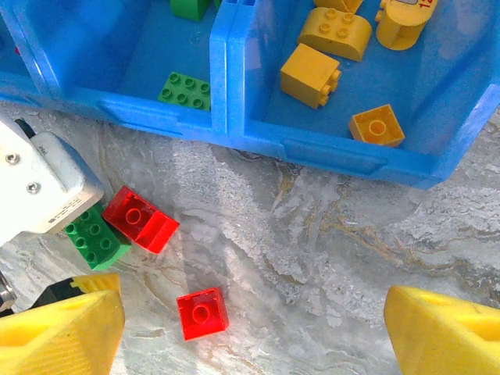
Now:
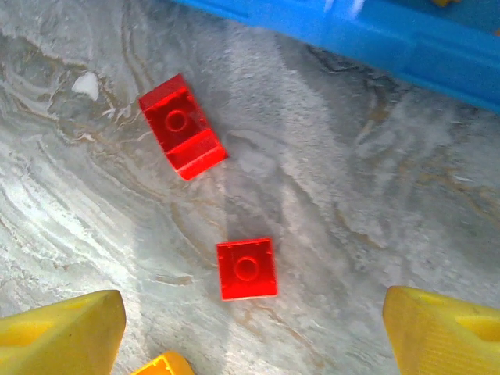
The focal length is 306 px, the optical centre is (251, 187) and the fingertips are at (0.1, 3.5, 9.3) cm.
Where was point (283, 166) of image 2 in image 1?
[223, 232]
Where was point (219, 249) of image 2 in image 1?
[179, 301]
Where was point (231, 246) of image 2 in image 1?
[187, 298]
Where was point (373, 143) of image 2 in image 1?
[285, 206]
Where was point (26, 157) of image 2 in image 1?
[29, 252]
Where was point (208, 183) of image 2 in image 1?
[170, 253]
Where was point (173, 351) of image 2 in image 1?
out of view
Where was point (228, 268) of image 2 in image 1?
[187, 315]
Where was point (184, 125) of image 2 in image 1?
[139, 218]
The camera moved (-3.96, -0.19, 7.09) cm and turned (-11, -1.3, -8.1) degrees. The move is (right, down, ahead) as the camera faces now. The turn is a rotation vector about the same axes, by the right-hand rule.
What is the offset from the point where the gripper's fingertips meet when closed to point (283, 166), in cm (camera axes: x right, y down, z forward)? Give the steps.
Match in image 1: (223, 232)
Lens distortion: small
With the camera's turn undone = (223, 232) rotated by (11, 1.3, 8.1) degrees = (228, 169)
Parallax in x = 228 - 283 = -55 px
Pixels from centre = 228 - 251 = -23 px
Depth = (focal length * move right - pixels from centre * move ahead) / parallax = (306 * (-3.96) - (-23) * 7.09) / (-55) = (-1211.76 - (-163.07)) / (-55) = -1048.69 / (-55) = 19.1 cm
Right of the camera = (x - centre x) * depth / focal length = (283 - 251) * 19.1 / 306 = 2.0 cm
Down from the camera = (y - centre y) * depth / focal length = (166 - 187) * 19.1 / 306 = -1.3 cm
Offset = (right, down, depth) - fingertips = (2.0, -1.3, 19.1) - (0.1, 3.5, 9.3) = (1.9, -4.8, 9.8) cm
Would closing now pinch that exact spot? no
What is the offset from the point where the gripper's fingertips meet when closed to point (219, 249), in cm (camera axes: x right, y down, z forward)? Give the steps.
Match in image 1: (179, 301)
Lens distortion: small
With the camera's turn undone = (179, 301) rotated by (11, 1.3, 8.1) degrees = (179, 228)
Parallax in x = 179 - 219 = -40 px
Pixels from centre = 179 - 251 = -72 px
Depth = (focal length * move right - pixels from centre * move ahead) / parallax = (306 * (-3.96) - (-72) * 7.09) / (-40) = (-1211.76 - (-510.48)) / (-40) = -701.28 / (-40) = 17.5 cm
Right of the camera = (x - centre x) * depth / focal length = (219 - 251) * 17.5 / 306 = -1.8 cm
Down from the camera = (y - centre y) * depth / focal length = (249 - 187) * 17.5 / 306 = 3.5 cm
Offset = (right, down, depth) - fingertips = (-1.8, 3.5, 17.5) - (0.1, 3.5, 9.3) = (-1.9, 0.0, 8.2) cm
Would closing now pinch that exact spot? no
